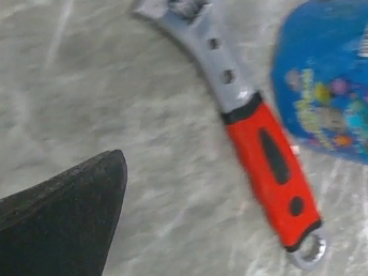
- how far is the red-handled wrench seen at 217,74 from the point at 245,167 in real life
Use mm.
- 61mm
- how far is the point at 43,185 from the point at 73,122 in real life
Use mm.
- 126mm
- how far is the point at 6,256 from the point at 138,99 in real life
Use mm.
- 165mm
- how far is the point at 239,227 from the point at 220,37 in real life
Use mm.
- 120mm
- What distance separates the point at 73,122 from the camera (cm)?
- 24.1cm
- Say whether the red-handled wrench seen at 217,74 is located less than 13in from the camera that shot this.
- Yes
